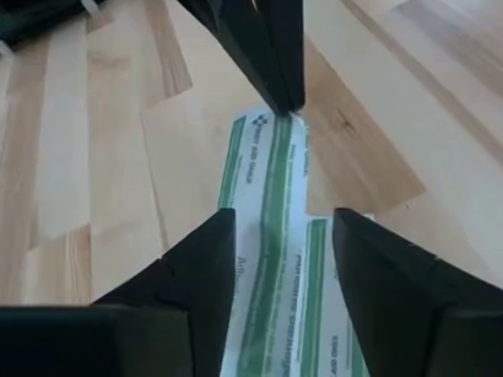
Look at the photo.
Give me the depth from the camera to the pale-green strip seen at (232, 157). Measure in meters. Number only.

0.140

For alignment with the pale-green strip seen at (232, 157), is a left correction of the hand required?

yep

